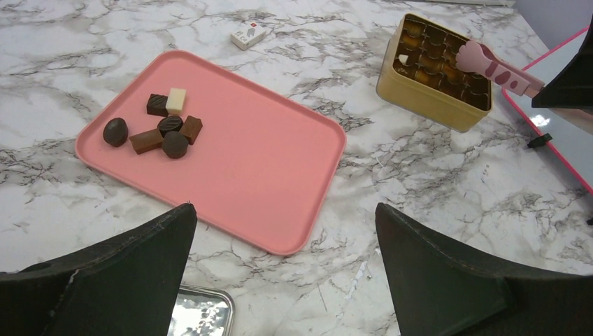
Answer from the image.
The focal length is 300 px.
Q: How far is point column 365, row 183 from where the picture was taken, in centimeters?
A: 43.7 cm
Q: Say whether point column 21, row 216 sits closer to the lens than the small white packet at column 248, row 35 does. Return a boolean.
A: true
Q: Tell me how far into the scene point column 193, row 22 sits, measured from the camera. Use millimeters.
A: 512 mm
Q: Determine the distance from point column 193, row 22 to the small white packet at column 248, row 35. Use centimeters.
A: 10.0 cm
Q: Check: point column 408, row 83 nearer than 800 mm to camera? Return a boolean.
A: true
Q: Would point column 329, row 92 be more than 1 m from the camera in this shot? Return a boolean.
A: false
